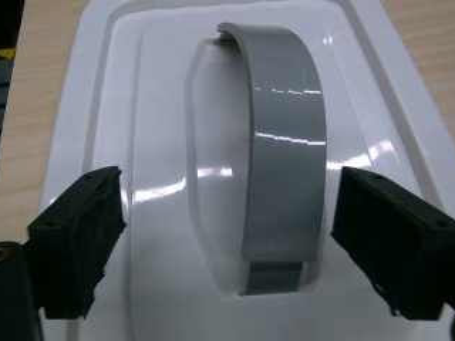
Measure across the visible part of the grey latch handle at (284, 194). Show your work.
Real span ≈ 9.5 cm
Edges: (267, 27), (294, 290)
Apparent span = √((294 - 267)² + (290 - 27)²) = 264 px
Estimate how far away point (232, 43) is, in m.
0.168
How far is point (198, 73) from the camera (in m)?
0.162
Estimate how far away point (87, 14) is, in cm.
17.2
